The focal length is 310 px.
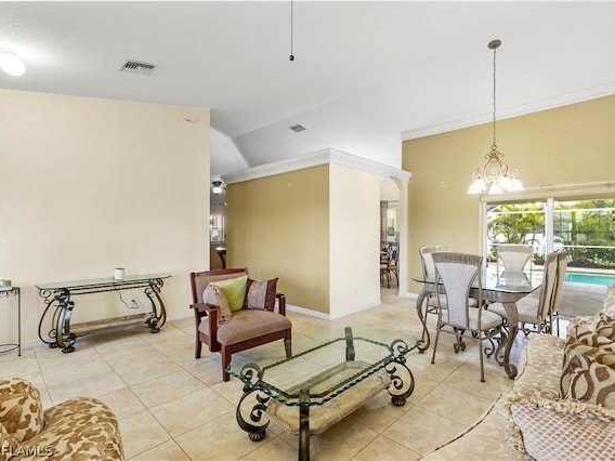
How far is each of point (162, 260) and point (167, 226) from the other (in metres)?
0.49

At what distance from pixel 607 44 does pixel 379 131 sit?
11.2 feet

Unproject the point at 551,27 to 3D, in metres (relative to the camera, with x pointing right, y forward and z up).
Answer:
(2.74, 3.38, 2.27)

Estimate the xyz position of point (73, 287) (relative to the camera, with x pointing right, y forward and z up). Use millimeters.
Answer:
(-2585, 3625, -630)

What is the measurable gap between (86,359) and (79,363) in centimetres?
8

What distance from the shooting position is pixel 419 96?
504 cm

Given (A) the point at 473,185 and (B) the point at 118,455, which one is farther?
(A) the point at 473,185

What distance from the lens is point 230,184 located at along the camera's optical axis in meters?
6.51

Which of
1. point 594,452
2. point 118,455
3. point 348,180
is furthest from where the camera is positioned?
point 348,180

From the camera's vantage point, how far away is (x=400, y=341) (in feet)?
8.32

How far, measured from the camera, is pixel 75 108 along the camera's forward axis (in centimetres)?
408

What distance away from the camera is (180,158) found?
479cm

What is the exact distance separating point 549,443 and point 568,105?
5400 millimetres

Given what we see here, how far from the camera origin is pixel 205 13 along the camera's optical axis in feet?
9.52

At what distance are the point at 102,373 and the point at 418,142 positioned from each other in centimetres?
596

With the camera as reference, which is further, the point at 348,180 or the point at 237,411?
the point at 348,180

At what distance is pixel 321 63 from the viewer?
12.9 ft

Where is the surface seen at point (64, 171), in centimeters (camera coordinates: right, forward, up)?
(-296, 401, 72)

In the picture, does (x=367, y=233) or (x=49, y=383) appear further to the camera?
(x=367, y=233)

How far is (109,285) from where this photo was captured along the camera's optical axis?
386 cm

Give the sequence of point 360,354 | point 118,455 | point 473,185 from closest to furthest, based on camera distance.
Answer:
point 118,455
point 360,354
point 473,185

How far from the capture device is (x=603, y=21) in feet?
10.5

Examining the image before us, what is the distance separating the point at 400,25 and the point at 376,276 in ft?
12.2
